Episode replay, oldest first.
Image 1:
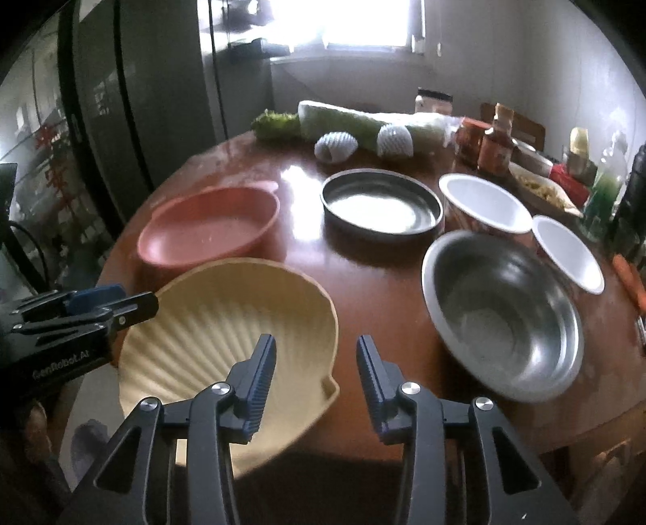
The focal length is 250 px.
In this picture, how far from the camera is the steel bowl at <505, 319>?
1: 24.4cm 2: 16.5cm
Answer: 2
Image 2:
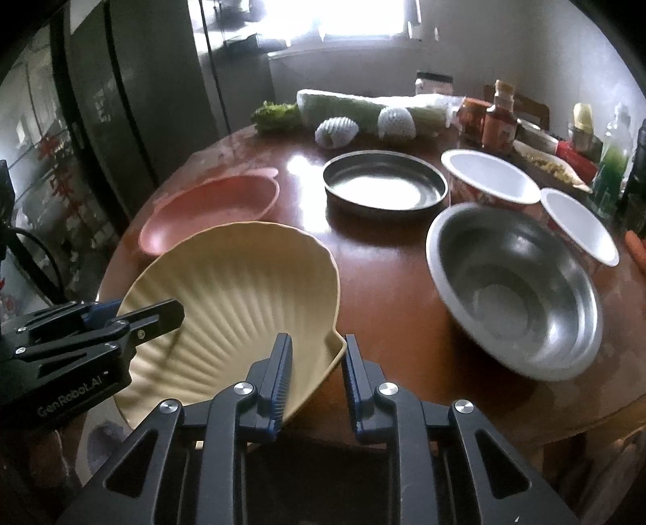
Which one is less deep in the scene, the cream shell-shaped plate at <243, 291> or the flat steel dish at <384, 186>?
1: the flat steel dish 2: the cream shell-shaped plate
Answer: 2
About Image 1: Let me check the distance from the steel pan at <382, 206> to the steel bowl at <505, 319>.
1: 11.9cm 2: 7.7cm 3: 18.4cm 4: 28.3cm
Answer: 3
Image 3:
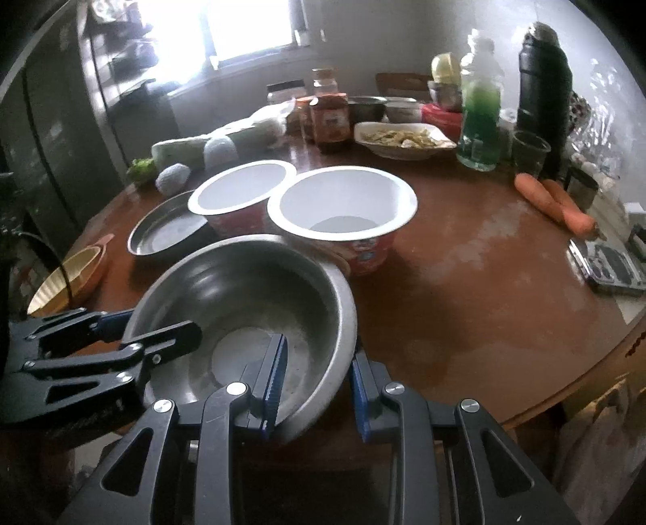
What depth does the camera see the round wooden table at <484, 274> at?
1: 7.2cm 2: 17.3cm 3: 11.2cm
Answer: 2
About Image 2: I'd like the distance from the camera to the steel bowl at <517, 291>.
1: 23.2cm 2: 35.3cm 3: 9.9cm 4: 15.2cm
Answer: 4
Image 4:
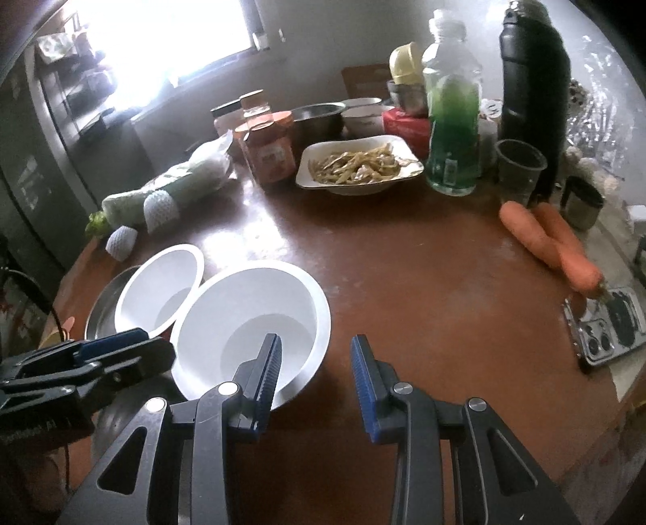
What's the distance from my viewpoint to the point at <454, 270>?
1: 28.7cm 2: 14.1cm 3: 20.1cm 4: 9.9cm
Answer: 3
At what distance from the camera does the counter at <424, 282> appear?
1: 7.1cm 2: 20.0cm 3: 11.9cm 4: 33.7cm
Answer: 2
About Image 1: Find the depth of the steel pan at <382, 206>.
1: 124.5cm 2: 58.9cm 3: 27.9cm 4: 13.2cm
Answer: 3
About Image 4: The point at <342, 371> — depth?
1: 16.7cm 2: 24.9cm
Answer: 1
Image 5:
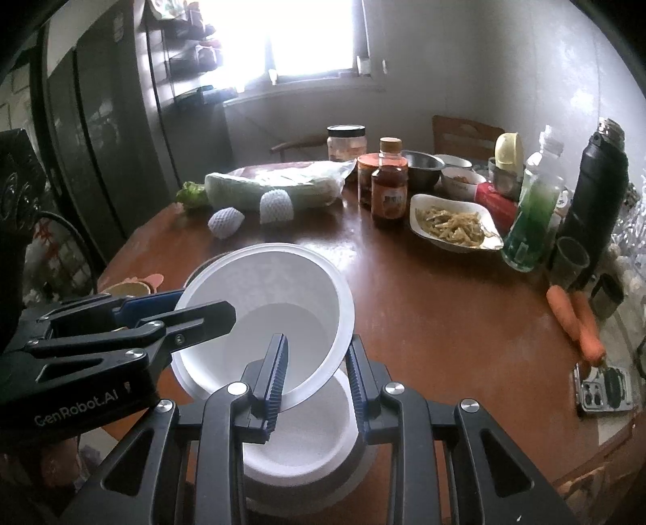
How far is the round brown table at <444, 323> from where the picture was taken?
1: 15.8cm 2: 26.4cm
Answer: 2
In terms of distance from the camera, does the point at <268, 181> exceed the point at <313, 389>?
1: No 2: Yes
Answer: 2
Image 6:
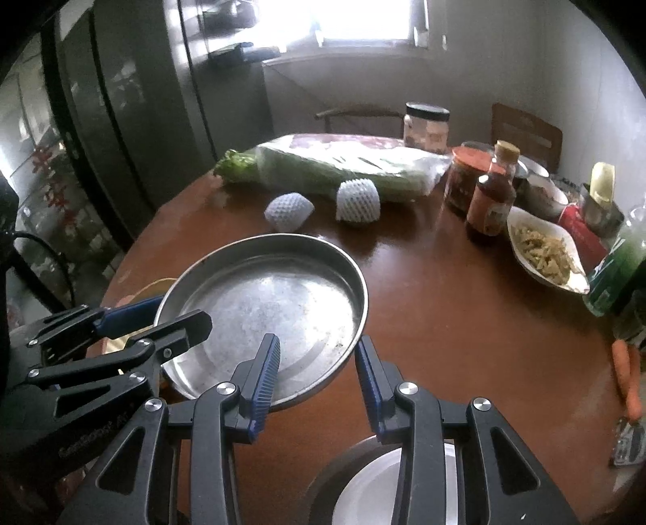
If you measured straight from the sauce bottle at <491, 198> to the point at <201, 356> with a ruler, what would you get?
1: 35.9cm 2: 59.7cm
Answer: 1
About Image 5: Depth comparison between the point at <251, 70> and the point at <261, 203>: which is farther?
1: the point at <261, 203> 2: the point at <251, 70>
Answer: 2
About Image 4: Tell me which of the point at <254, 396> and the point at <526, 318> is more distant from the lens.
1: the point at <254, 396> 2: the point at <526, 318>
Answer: 2
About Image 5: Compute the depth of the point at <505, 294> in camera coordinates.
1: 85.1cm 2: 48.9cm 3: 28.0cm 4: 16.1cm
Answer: 3
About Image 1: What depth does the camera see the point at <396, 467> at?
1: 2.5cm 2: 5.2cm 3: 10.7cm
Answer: 3
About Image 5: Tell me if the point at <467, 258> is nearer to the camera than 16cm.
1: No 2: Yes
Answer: 1
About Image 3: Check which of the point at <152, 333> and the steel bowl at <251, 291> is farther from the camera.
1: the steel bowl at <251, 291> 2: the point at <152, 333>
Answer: 1
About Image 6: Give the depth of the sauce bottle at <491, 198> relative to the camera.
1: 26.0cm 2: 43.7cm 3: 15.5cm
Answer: 1
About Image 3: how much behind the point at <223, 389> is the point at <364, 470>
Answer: 2.4cm.
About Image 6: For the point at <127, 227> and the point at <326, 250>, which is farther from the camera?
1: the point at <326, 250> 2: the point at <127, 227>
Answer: 2
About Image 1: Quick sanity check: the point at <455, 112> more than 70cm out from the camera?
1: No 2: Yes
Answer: 2
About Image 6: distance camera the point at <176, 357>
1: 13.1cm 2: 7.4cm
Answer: 1
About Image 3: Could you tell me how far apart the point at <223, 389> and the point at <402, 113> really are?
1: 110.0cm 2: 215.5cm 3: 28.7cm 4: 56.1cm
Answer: 4
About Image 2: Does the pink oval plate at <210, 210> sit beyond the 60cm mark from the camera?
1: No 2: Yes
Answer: 1
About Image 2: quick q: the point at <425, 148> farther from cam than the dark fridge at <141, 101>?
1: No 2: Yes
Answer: 1
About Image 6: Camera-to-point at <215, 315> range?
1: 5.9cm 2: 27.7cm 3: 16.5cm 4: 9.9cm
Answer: 3
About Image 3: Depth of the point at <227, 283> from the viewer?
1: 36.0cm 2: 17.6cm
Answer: 2
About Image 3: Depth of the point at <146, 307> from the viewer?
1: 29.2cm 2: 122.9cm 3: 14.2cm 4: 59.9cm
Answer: 3
